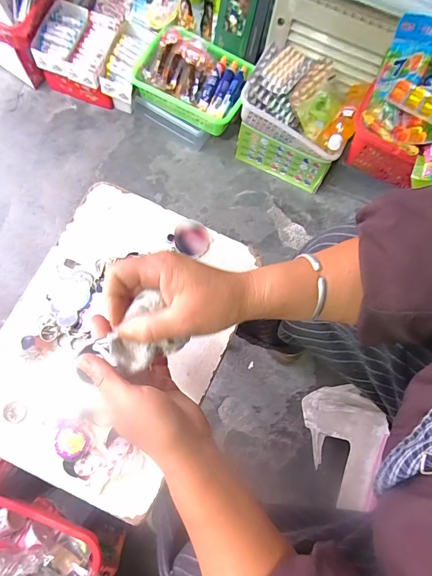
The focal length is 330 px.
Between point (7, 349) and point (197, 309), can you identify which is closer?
point (197, 309)

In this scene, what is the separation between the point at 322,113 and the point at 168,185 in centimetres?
39.4

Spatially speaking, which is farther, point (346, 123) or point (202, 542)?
point (346, 123)

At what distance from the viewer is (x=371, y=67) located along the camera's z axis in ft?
2.890

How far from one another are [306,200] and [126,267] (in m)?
0.807

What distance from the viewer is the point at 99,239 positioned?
401 mm

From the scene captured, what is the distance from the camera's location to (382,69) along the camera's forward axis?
2.741ft

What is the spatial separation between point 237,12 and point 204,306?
2.973 ft

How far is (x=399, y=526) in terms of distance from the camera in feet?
0.636

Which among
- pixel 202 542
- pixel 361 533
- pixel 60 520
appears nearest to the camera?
pixel 202 542

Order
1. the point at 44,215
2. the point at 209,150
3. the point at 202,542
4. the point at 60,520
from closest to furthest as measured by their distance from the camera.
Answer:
1. the point at 202,542
2. the point at 60,520
3. the point at 44,215
4. the point at 209,150

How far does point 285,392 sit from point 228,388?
13.4cm

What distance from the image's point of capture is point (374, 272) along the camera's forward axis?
0.284 metres

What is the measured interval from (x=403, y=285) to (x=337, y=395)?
49.1cm

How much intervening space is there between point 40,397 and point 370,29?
0.960m

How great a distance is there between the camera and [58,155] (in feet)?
3.066

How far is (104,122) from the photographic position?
0.995 m

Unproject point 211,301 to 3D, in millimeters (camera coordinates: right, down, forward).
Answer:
(-5, 14, 255)

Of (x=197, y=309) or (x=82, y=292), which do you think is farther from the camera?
(x=82, y=292)

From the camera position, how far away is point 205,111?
909mm

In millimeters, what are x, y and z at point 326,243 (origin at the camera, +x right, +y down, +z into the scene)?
(120, -42, 399)

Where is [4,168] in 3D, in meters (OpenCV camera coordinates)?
(-0.556, -0.294, 0.898)

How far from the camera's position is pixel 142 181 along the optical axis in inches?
36.54
